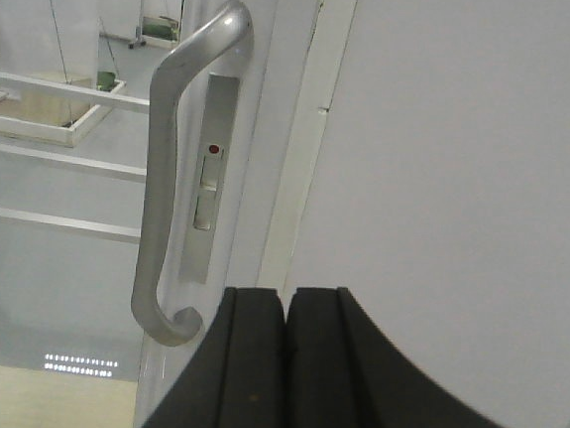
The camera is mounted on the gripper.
**Between the spot at (x=169, y=217) and the spot at (x=473, y=132), what's the distance (cm)? Round it. Use a full sentence.**
The vector from the spot at (x=169, y=217) to the spot at (x=473, y=132) has a length of 28 centimetres.

**Taking the spot at (x=321, y=8) as the reference, how far behind it is the spot at (x=473, y=132) in depth (cm)? Round it. Use a full sentence.**
The range offset of the spot at (x=473, y=132) beyond the spot at (x=321, y=8) is 8 centimetres.

**What distance separates the spot at (x=407, y=206) from the camera (cm)? Round it. Use a full sentence.**
The spot at (x=407, y=206) is at a depth of 48 centimetres.

**Find the distance between the spot at (x=169, y=217) and the camera. In cm, please. Round it. Use a full sentence.**
The estimated depth of the spot at (x=169, y=217) from the camera is 40 centimetres.

**Of the spot at (x=143, y=310) and the spot at (x=464, y=209), which lies nearer to the camera? Use a full sentence.**
Between the spot at (x=464, y=209) and the spot at (x=143, y=310), the nearer to the camera turns out to be the spot at (x=143, y=310).

**Q: distance between the spot at (x=143, y=310) and the spot at (x=321, y=8) (cm)? Round it. Use a full sentence.**
The 3D distance between the spot at (x=143, y=310) and the spot at (x=321, y=8) comes to 28 centimetres.

**Give the depth of the spot at (x=214, y=128) relative to the camera. In cm, please. Round it. Use a full sentence.**
The distance between the lens and the spot at (x=214, y=128) is 42 centimetres.

